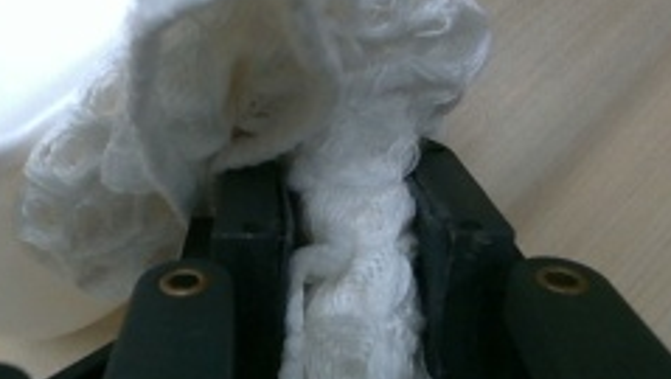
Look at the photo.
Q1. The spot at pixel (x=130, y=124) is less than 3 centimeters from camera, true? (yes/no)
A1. no

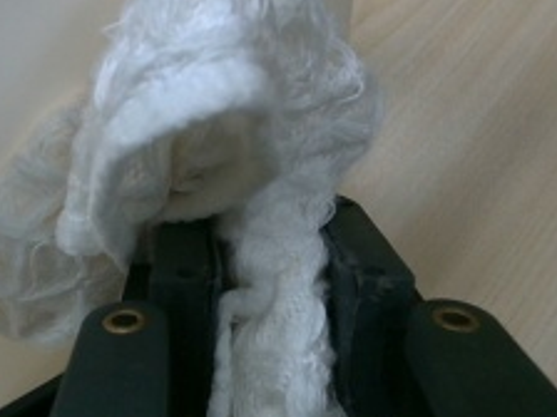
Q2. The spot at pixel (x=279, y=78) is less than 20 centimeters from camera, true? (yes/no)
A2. yes

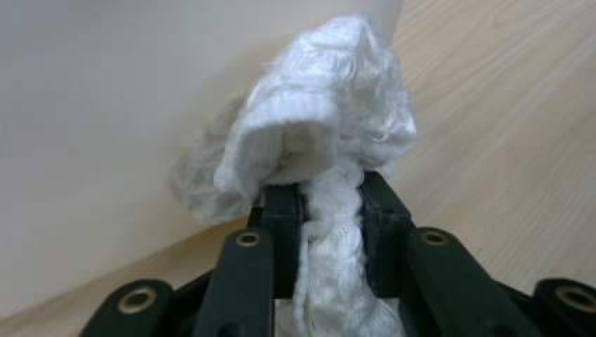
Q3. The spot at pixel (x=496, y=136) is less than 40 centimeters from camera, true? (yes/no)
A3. yes

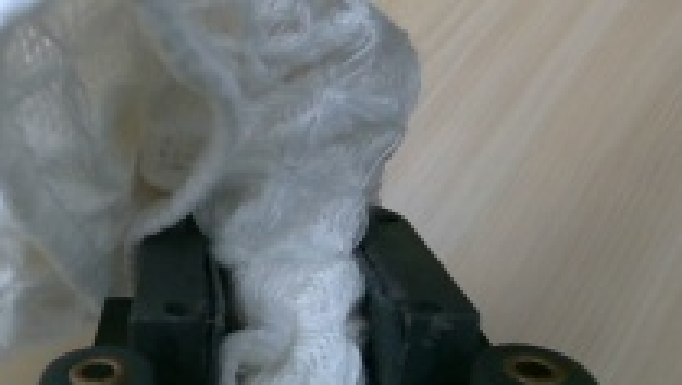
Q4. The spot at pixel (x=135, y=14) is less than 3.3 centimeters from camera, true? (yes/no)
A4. no

